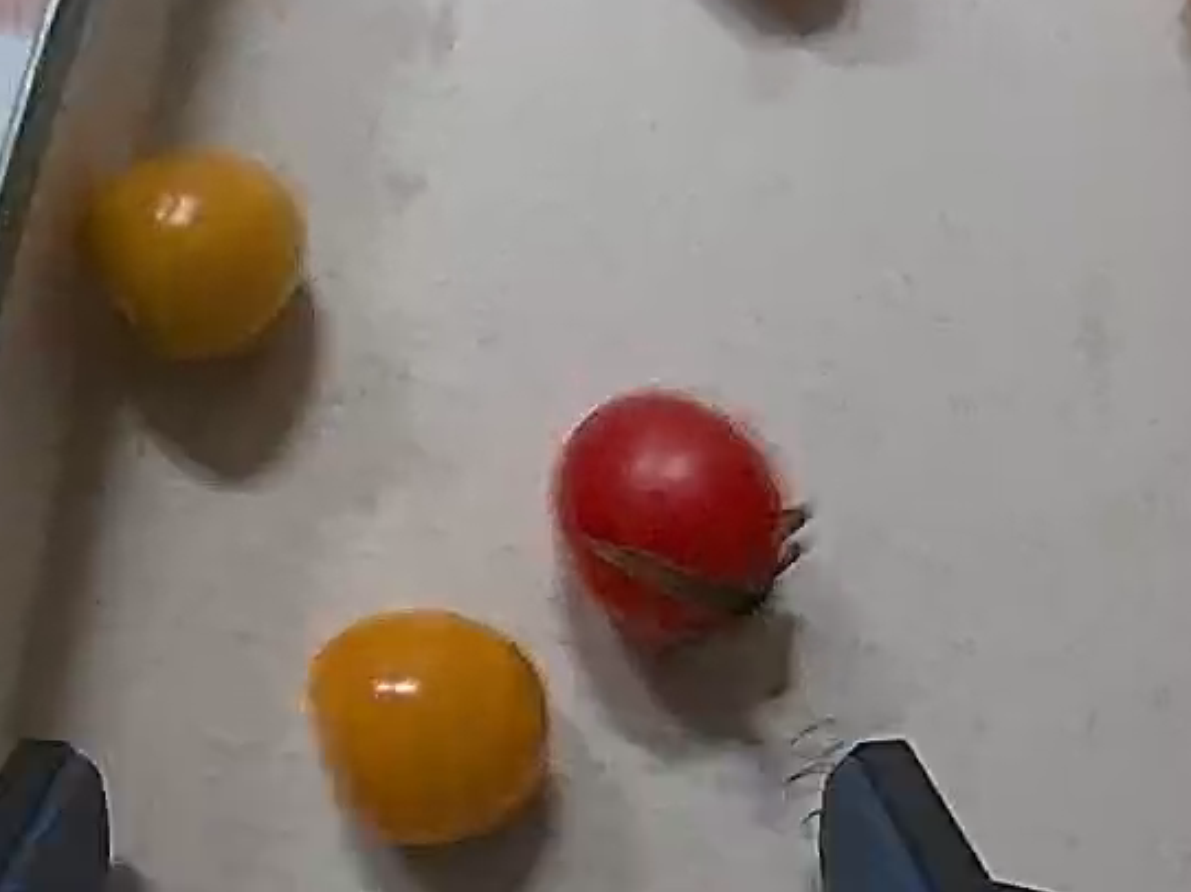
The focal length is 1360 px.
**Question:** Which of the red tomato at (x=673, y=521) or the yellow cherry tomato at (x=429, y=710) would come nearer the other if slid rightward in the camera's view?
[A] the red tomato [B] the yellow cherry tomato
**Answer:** [B]

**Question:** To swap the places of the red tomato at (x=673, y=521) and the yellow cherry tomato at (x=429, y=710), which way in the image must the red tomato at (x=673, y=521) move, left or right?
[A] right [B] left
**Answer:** [B]

